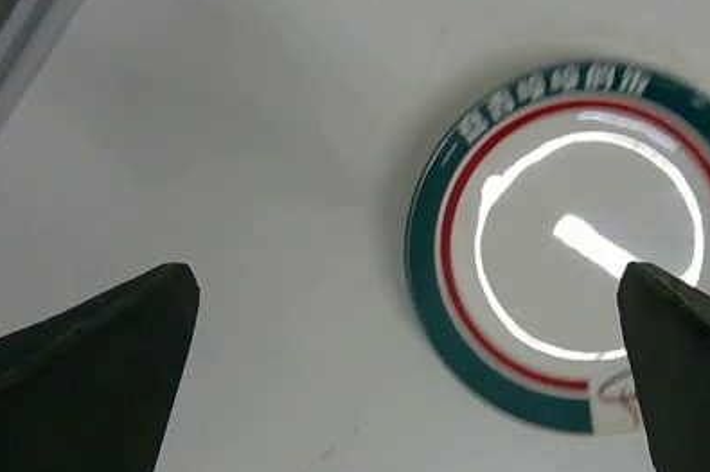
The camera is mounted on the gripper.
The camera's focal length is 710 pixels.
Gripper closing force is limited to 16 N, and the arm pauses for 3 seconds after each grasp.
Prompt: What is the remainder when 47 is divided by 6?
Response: The remainder is 5.

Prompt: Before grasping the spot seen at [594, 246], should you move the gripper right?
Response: yes

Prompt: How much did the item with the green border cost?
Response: Can't tell from the photo.

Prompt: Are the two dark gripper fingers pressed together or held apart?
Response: The two dark gripper fingers are held apart.

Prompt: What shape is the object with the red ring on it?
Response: It is round, like a disc seen from above.

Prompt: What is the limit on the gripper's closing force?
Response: 16 N

